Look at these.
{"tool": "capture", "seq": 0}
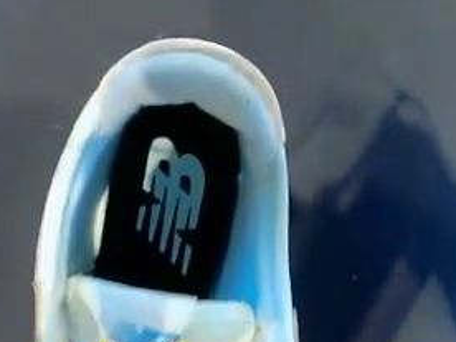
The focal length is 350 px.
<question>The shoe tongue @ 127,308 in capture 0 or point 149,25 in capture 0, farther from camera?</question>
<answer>point 149,25 in capture 0</answer>
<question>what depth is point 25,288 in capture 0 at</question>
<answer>approximately 17.4 centimeters</answer>
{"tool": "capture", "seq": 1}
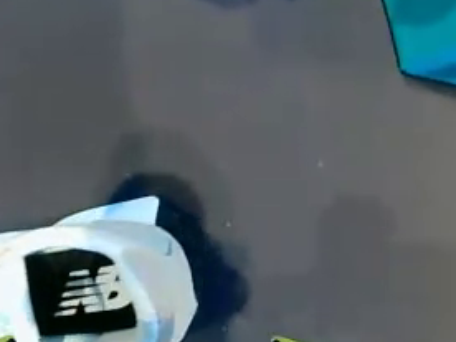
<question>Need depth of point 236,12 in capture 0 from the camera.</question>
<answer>approximately 20.8 centimeters</answer>
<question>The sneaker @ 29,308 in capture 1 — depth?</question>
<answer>approximately 14.3 centimeters</answer>
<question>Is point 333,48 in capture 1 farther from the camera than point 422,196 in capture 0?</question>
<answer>yes</answer>
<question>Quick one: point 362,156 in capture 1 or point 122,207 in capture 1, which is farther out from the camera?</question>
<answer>point 362,156 in capture 1</answer>
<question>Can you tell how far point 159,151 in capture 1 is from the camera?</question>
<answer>approximately 24.7 centimeters</answer>
